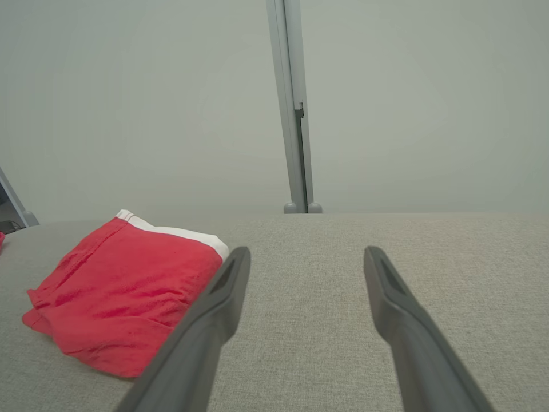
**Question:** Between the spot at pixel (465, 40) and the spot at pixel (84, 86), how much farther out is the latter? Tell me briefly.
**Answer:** Close to 0.251 m.

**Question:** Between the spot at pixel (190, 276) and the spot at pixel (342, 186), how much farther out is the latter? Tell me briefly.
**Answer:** Close to 0.466 m.

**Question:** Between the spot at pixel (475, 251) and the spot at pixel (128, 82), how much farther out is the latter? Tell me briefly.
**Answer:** Close to 0.455 m.

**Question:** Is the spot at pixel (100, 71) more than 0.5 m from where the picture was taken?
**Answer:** Yes

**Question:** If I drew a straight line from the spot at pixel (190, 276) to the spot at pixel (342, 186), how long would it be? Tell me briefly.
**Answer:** Close to 0.550 m.

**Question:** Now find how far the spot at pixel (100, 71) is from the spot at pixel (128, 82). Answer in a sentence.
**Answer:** It comes to 0.075 m.

